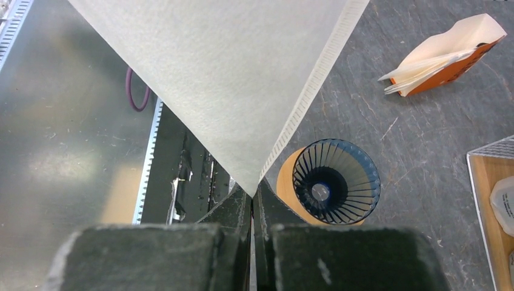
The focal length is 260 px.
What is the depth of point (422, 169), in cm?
49.5
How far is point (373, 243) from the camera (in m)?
0.033
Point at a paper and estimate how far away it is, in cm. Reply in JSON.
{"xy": [445, 56], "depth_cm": 47.1}
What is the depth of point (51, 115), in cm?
51.4
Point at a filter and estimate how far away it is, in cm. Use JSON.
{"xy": [336, 180], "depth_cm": 34.0}
